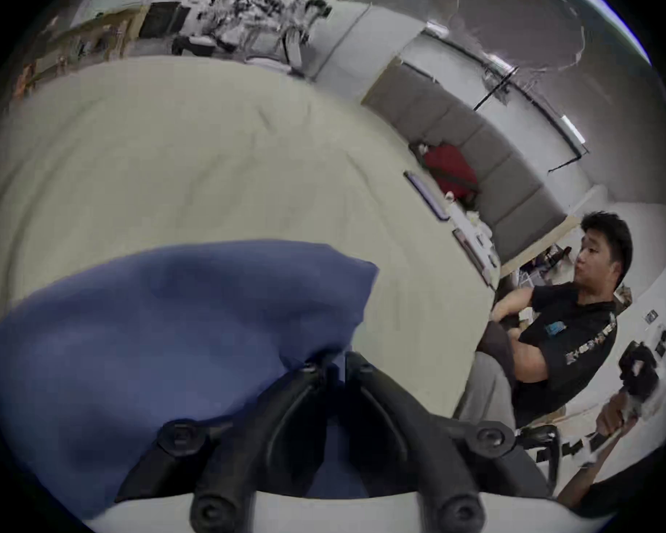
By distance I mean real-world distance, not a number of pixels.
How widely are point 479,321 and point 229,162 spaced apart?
43.8 cm

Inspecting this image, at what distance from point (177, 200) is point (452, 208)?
68.1cm

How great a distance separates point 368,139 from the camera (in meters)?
0.494

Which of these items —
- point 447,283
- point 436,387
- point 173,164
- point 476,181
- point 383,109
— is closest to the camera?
point 173,164

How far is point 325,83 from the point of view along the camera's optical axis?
7.263ft

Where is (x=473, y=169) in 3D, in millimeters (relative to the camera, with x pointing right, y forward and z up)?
(551, 633, 383)

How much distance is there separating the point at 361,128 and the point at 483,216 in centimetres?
55.5

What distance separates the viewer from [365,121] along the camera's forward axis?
0.637 meters

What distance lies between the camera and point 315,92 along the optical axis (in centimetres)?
60.2

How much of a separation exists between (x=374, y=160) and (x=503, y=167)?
0.584 metres

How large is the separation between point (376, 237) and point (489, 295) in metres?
0.364

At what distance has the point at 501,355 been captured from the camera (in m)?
0.351

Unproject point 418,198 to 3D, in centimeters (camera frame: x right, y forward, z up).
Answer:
(20.0, 43.9, 15.9)

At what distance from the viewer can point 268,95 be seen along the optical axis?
1.155 ft

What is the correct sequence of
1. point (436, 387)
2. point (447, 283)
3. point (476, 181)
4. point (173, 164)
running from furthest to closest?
point (476, 181) → point (447, 283) → point (436, 387) → point (173, 164)

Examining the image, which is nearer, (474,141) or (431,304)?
(431,304)

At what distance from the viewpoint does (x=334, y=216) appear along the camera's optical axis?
0.223m

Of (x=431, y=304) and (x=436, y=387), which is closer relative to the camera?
(x=436, y=387)

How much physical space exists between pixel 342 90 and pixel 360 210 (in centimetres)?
294.5

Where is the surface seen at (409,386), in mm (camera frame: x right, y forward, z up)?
(69, 159, -109)

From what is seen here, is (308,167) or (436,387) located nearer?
(436,387)

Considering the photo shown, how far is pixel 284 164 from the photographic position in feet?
0.745

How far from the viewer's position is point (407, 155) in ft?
2.136
